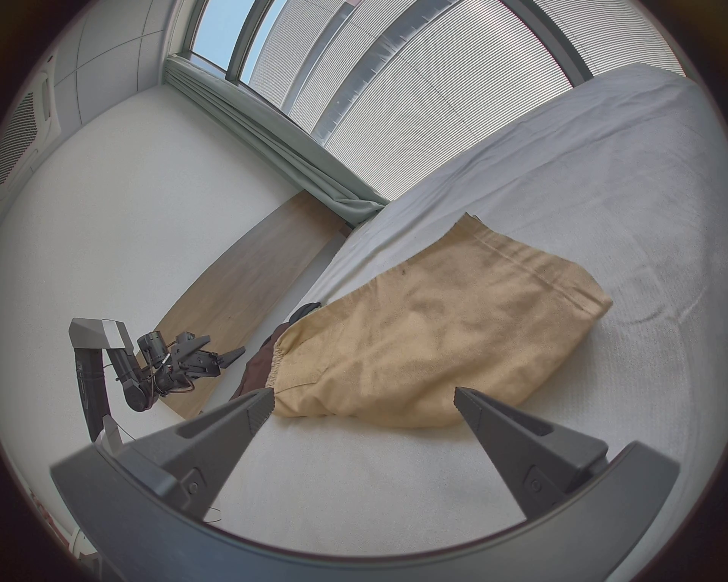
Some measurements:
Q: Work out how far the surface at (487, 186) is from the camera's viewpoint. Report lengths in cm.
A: About 32.0cm.
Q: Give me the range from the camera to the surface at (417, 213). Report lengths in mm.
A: Estimated at 541mm.
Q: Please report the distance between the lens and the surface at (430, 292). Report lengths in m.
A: 0.234m from the camera.
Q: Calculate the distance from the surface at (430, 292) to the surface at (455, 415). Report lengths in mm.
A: ~148mm
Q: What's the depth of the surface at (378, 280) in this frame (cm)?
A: 33.3cm from the camera.
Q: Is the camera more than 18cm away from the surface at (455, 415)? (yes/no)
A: No
